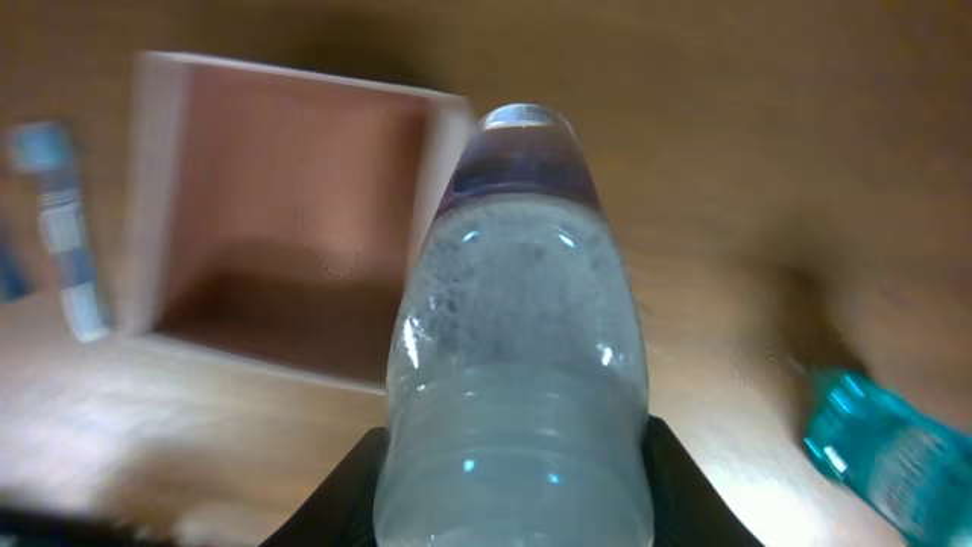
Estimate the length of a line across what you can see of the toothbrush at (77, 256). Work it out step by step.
Actual size ≈ 19.8 cm
Opposite edges: (31, 123), (104, 334)
Size in pixels = √((104 − 31)² + (334 − 123)²) = 223 px
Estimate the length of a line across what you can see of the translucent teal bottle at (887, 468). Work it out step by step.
Actual size ≈ 6.7 cm
Opposite edges: (869, 502), (919, 413)
Size in pixels = √((919 − 869)² + (502 − 413)²) = 102 px
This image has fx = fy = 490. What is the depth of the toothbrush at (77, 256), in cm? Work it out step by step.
Depth = focal length × actual size / size in pixels = 490 × 19.8 / 223 = 43.5 cm
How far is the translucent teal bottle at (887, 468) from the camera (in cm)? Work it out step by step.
Depth = focal length × actual size / size in pixels = 490 × 6.7 / 102 = 32.2 cm
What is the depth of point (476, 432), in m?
0.071
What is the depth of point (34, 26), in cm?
42.8
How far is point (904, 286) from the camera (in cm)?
36.1
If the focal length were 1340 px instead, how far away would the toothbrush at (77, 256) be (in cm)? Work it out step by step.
Depth = focal length × actual size / size in pixels = 1340 × 19.8 / 223 = 119.0 cm
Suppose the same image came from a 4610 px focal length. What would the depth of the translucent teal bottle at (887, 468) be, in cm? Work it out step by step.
Depth = focal length × actual size / size in pixels = 4610 × 6.7 / 102 = 302.8 cm
